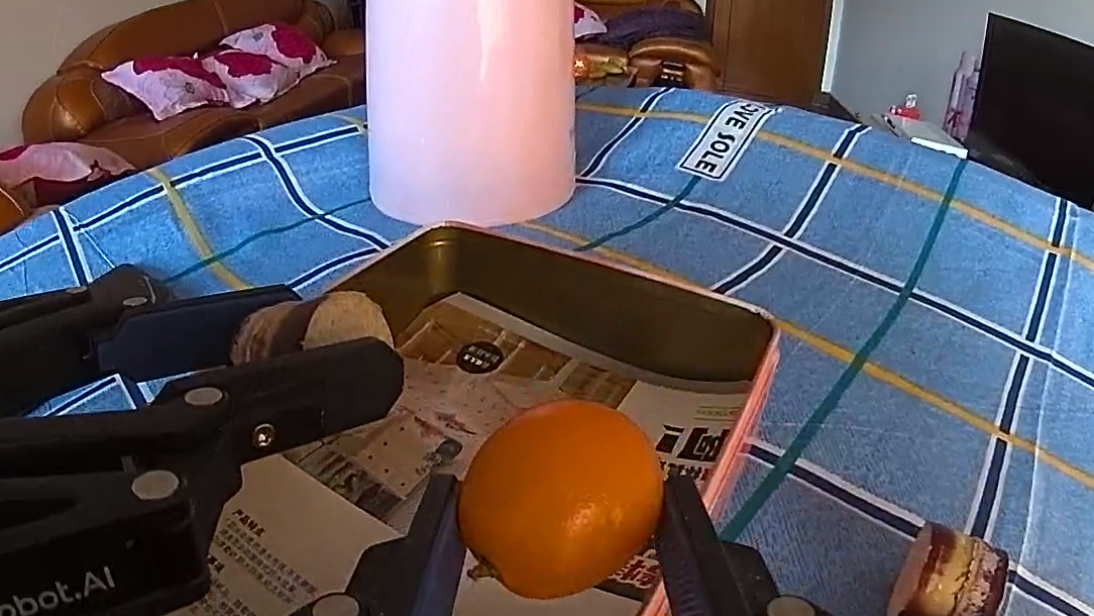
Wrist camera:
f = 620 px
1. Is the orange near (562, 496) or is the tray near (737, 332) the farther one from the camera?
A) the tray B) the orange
A) the tray
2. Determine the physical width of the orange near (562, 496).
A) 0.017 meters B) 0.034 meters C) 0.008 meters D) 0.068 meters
B) 0.034 meters
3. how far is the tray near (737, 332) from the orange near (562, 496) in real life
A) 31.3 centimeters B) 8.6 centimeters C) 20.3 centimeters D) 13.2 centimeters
D) 13.2 centimeters
